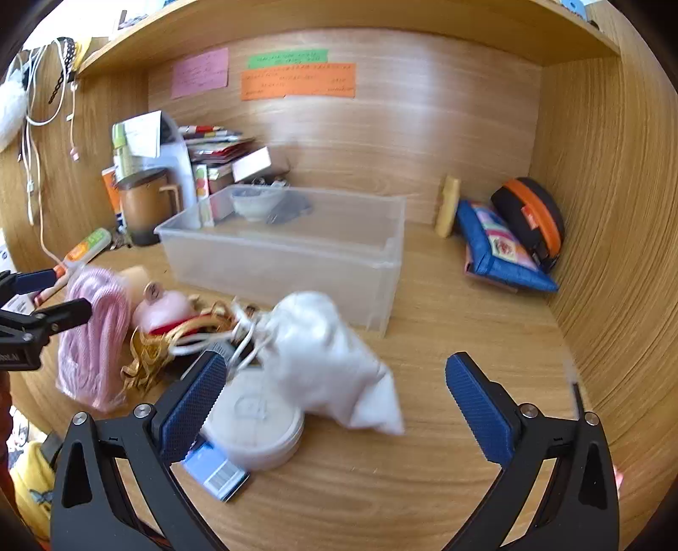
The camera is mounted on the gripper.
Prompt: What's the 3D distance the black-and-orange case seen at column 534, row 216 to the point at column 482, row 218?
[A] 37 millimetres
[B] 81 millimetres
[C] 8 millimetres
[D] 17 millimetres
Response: B

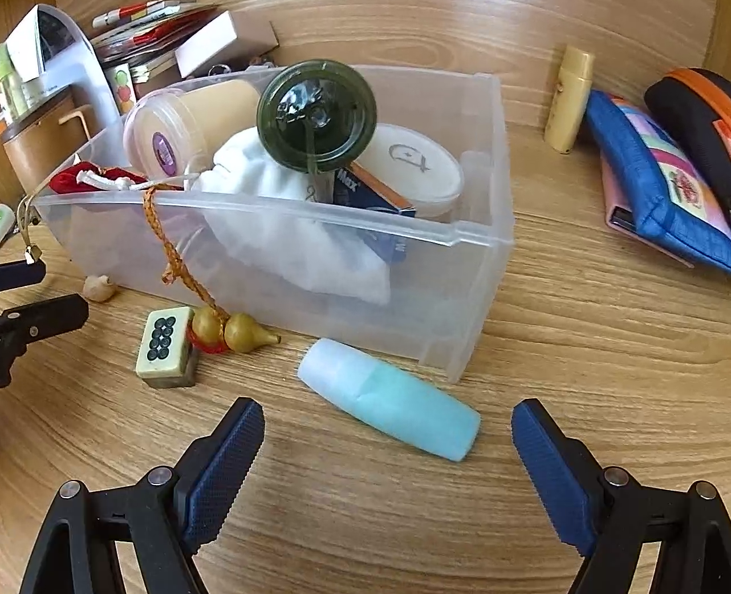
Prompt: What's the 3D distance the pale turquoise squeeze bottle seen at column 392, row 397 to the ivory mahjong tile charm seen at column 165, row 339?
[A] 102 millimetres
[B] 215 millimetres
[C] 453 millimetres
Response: A

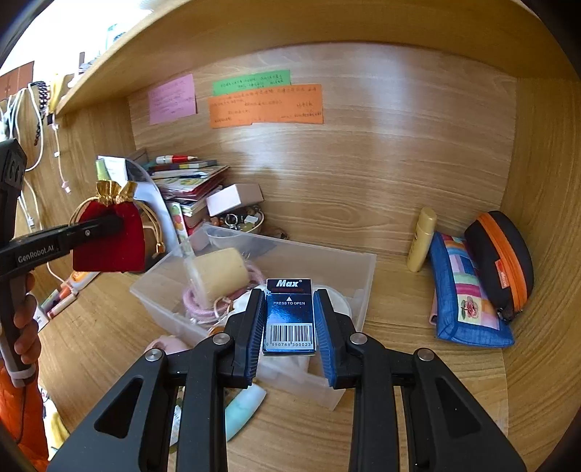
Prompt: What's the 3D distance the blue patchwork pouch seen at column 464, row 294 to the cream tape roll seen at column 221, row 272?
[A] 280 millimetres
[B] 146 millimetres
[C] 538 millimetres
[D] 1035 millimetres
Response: A

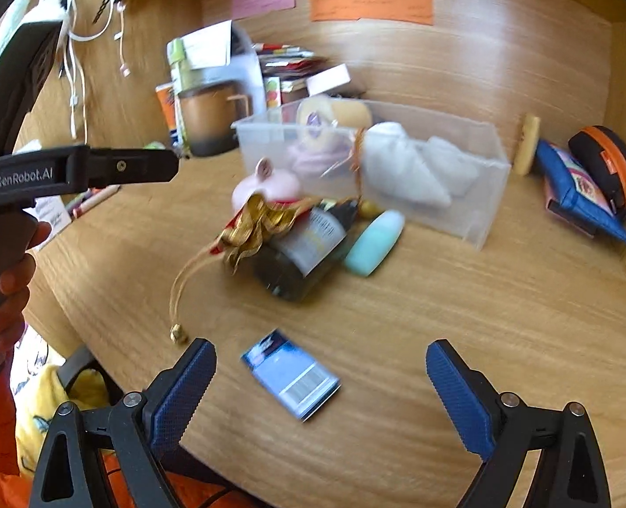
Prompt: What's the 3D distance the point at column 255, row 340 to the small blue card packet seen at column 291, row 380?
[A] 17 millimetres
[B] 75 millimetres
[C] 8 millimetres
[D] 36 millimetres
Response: D

